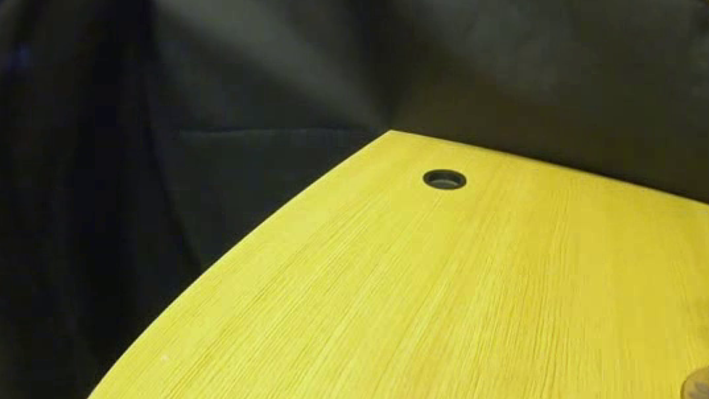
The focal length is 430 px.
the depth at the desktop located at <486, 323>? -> The camera is 11 in from the desktop located at <486, 323>.
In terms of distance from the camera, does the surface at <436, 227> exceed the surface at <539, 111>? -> No.
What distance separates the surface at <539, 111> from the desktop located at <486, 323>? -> Around 14 in.
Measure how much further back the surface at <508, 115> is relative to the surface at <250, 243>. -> Around 6 in deeper.
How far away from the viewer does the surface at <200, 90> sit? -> 25 in, roughly.
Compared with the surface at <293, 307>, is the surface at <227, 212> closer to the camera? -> No.
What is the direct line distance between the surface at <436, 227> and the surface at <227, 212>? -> It's about 17 in.
